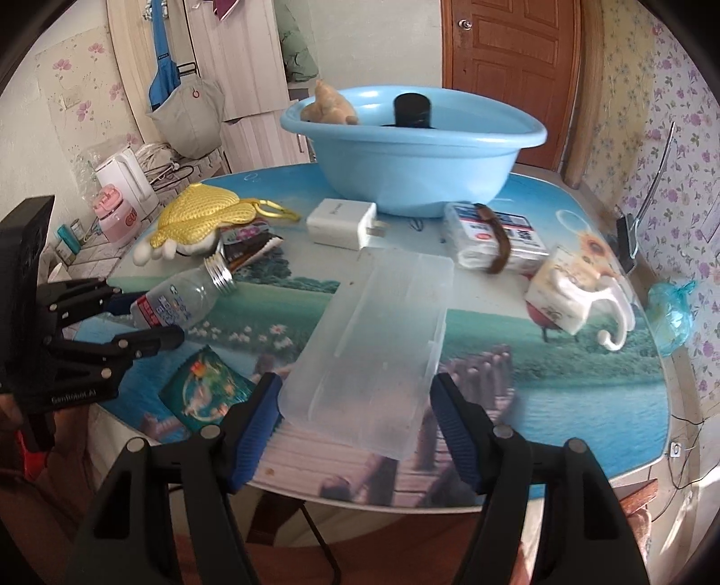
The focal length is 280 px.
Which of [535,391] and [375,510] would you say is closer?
[375,510]

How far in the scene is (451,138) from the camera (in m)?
0.13

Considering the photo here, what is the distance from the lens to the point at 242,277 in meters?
0.21

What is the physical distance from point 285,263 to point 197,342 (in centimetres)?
9.1

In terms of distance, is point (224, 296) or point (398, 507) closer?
point (398, 507)

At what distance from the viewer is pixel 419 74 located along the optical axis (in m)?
1.10

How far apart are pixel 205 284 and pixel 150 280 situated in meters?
0.12

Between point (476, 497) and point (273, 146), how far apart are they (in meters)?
1.20

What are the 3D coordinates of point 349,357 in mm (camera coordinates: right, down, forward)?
(-3, 22, 113)

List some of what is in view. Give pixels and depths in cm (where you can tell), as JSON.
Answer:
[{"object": "long clear plastic box", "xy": [378, 333]}, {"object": "mug", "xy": [572, 288], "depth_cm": 13.8}, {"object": "blue basin", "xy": [414, 171], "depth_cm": 17.5}, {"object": "tissue pack", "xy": [491, 234], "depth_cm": 16.9}, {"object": "white charger", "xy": [342, 223], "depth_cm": 19.7}]

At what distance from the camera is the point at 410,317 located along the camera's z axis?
12.6 centimetres

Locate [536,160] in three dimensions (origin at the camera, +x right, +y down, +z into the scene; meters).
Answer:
(1.205, -0.957, 1.375)

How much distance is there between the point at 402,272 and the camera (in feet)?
0.49

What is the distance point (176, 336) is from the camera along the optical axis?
0.16m

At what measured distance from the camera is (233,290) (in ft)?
0.65

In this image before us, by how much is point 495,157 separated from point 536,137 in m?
0.04

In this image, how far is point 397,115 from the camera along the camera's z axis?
0.14 m

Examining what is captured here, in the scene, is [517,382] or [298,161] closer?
[517,382]
